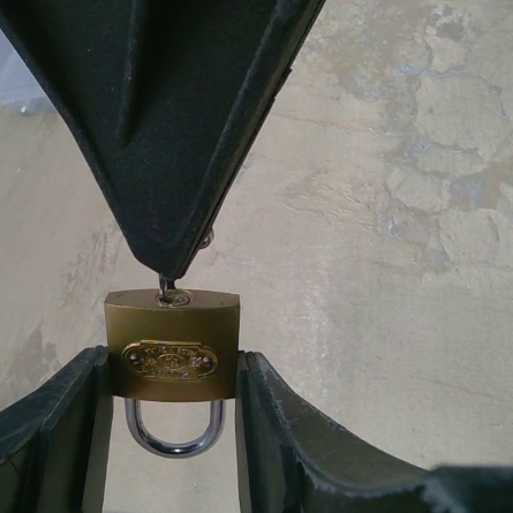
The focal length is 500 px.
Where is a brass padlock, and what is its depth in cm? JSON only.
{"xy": [172, 329], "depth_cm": 13.2}
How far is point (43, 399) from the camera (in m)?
0.100
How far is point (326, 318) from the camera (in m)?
0.299
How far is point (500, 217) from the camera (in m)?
0.266
